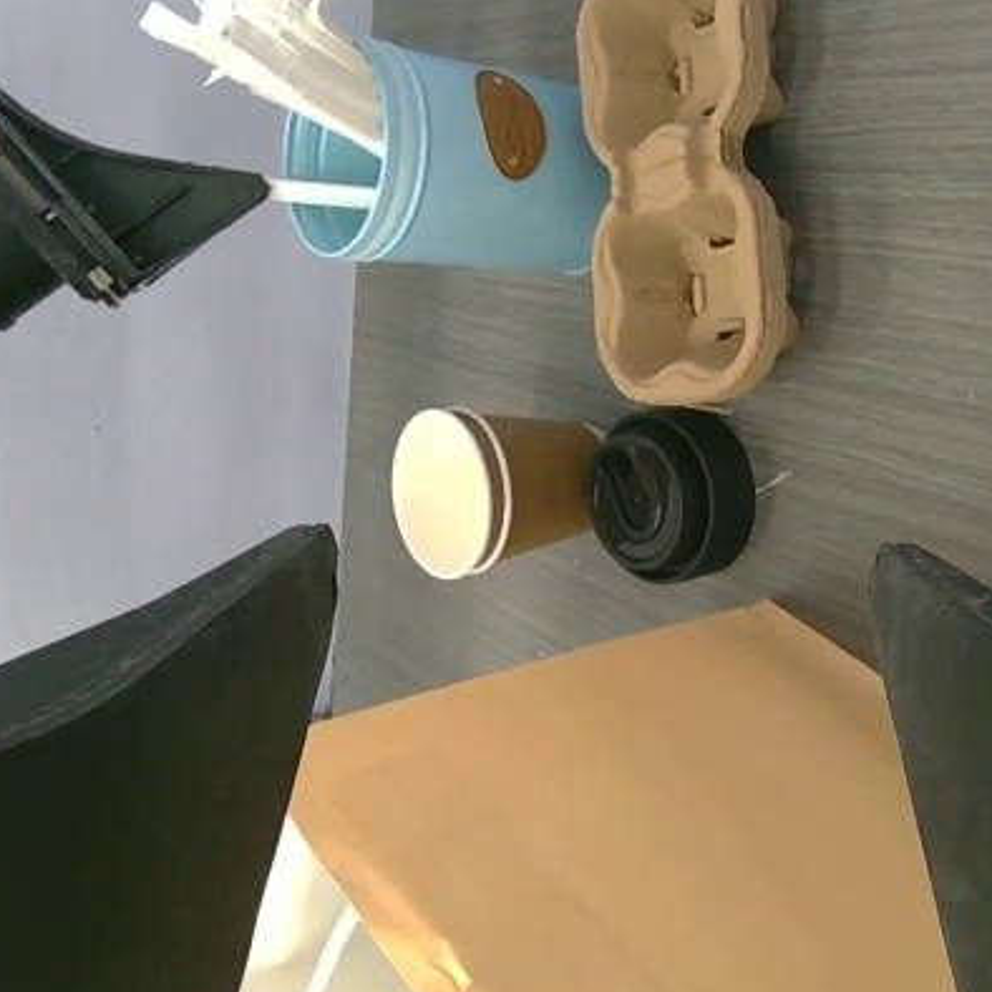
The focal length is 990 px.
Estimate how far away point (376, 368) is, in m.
0.76
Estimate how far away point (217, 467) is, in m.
0.81
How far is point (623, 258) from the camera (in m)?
0.48
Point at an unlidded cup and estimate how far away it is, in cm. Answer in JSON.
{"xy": [489, 489], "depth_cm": 48.5}
